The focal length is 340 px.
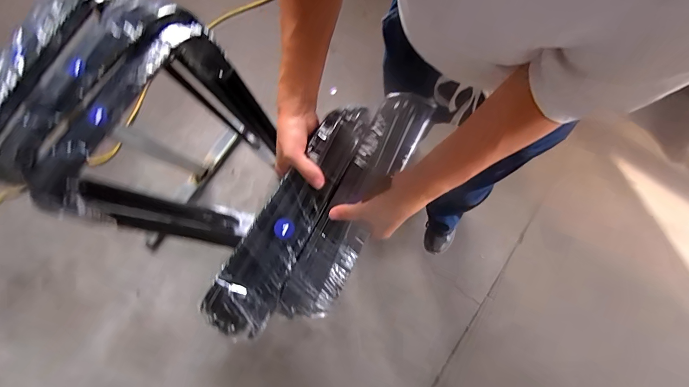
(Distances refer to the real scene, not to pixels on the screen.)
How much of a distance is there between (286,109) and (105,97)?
0.884 ft

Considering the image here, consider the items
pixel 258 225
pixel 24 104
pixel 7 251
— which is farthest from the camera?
pixel 7 251

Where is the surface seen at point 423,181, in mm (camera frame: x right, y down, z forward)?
(90, -14, 388)

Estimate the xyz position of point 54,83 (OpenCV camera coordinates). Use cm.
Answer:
(-40.3, -15.3, 47.3)

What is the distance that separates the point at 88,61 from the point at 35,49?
77 millimetres

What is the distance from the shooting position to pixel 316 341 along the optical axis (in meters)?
1.24

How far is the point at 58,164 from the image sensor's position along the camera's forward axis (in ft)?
1.52

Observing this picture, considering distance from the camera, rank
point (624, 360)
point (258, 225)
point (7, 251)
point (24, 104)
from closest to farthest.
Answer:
point (258, 225), point (24, 104), point (624, 360), point (7, 251)

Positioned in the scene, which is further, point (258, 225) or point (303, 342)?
point (303, 342)

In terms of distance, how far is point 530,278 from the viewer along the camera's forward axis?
1.28 m

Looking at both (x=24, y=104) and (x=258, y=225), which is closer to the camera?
(x=258, y=225)

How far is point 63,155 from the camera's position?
1.540 feet

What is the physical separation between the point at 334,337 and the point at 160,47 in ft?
3.58

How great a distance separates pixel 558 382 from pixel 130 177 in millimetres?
1711

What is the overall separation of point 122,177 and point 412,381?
4.197 ft

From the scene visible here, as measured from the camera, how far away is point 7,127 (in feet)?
1.54

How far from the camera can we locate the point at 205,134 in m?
1.33

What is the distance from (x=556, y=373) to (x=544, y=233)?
1.628 ft

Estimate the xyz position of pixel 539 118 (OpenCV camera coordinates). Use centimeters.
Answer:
(19.5, -7.5, 34.1)

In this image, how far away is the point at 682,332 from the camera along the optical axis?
1195mm

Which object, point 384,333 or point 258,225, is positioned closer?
point 258,225

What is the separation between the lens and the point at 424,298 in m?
1.29

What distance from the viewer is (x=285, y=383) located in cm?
118.7
